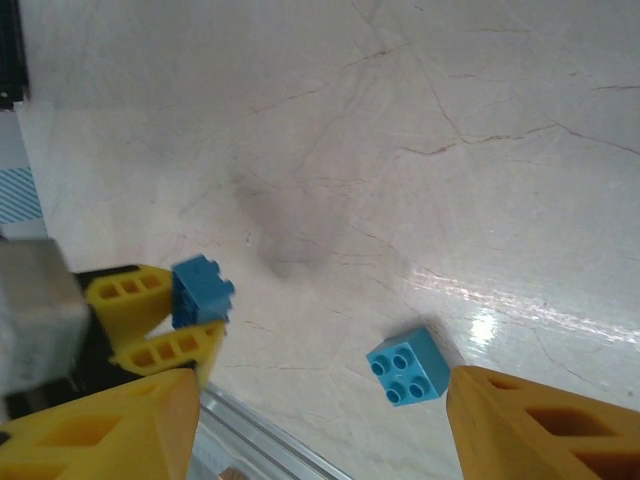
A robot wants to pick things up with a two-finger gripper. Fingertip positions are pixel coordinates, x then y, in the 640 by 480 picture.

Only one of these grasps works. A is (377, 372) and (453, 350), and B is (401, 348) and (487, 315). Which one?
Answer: A

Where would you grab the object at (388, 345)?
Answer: [[386, 311], [452, 412]]

